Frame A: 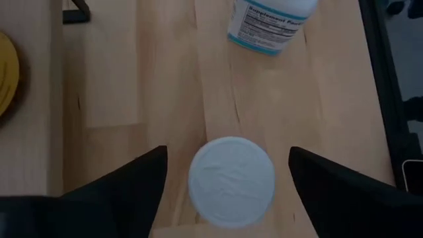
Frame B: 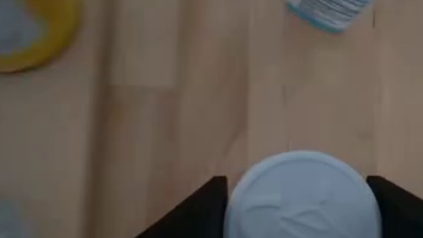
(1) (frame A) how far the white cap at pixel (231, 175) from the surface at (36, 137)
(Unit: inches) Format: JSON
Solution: {"value_in": 4.5}
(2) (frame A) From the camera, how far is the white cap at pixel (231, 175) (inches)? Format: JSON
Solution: {"value_in": 3.5}
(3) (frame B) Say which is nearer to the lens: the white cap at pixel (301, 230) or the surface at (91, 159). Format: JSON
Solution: {"value": "white cap at pixel (301, 230)"}
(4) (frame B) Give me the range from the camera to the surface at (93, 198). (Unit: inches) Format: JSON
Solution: {"value_in": 9.8}
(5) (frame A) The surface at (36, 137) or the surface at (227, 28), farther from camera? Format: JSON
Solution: {"value": "surface at (227, 28)"}
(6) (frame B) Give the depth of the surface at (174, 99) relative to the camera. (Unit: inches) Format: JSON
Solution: {"value_in": 10.4}
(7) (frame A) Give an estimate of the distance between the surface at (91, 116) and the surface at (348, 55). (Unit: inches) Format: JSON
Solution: {"value_in": 8.6}
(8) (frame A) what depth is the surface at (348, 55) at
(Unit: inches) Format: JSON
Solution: {"value_in": 7.3}
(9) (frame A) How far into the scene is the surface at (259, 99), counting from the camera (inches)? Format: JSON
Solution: {"value_in": 6.8}
